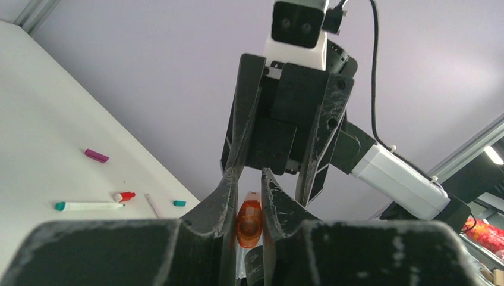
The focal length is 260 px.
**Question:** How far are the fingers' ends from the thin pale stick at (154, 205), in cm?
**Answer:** 42.9

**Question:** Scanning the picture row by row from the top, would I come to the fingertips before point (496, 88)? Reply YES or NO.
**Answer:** NO.

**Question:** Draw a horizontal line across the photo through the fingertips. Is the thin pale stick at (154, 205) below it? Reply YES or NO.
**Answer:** YES.

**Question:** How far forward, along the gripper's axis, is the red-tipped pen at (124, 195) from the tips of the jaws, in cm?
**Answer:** 13.8

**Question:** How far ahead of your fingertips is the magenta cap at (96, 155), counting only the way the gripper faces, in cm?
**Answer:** 20.7

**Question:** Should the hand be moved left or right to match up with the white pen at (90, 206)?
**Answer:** left

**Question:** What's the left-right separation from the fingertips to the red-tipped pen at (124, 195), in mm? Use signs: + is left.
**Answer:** 229

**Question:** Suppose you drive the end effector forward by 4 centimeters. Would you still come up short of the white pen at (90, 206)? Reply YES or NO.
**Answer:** YES.

